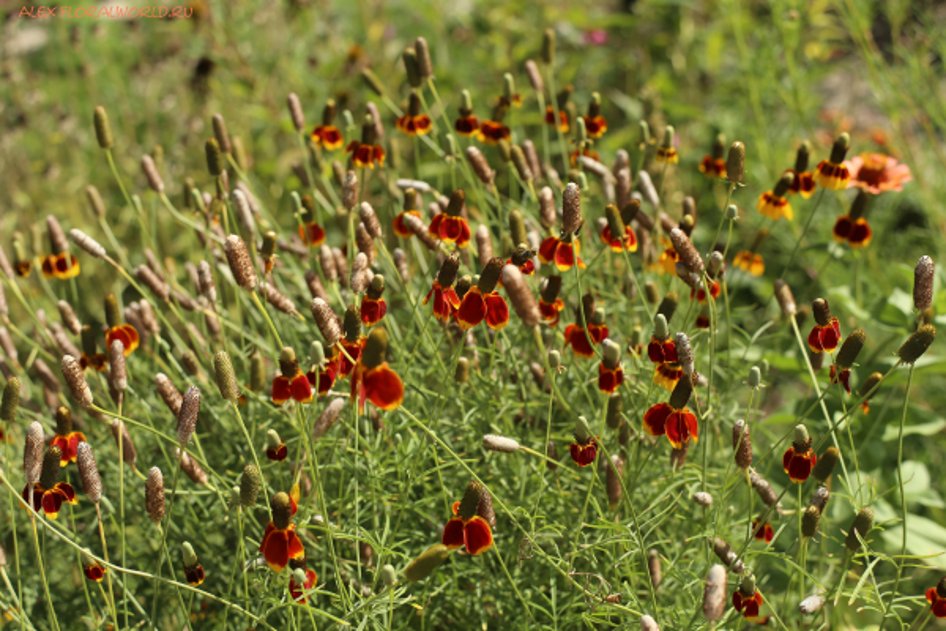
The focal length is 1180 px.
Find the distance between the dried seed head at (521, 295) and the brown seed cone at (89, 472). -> Roughly 22.7 cm in a straight line.
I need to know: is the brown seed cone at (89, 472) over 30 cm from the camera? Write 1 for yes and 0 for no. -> 1
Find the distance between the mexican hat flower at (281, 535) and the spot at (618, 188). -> Around 32.8 cm.
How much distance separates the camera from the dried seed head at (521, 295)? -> It's about 52.5 cm away.
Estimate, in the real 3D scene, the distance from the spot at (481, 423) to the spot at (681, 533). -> ~14.3 cm
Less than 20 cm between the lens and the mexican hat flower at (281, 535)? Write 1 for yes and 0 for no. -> 0
